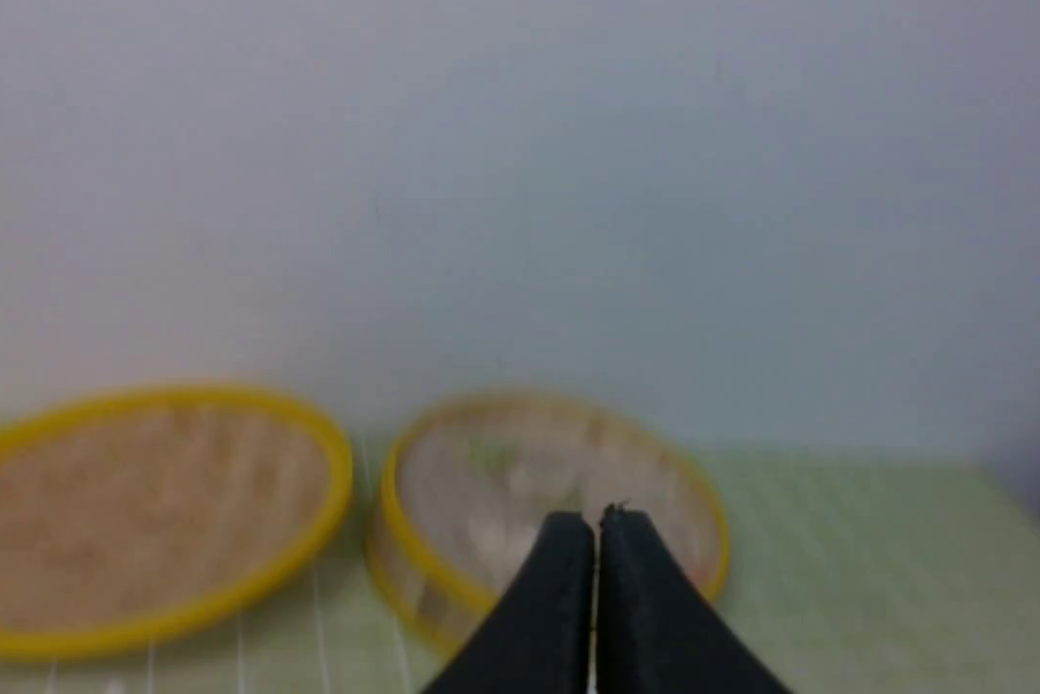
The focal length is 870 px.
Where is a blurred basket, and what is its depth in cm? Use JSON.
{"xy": [411, 539], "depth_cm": 54.2}
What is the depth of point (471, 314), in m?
0.704
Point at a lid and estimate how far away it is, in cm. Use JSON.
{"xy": [142, 519], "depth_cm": 53.7}
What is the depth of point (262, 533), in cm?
50.6
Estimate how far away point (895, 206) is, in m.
0.734
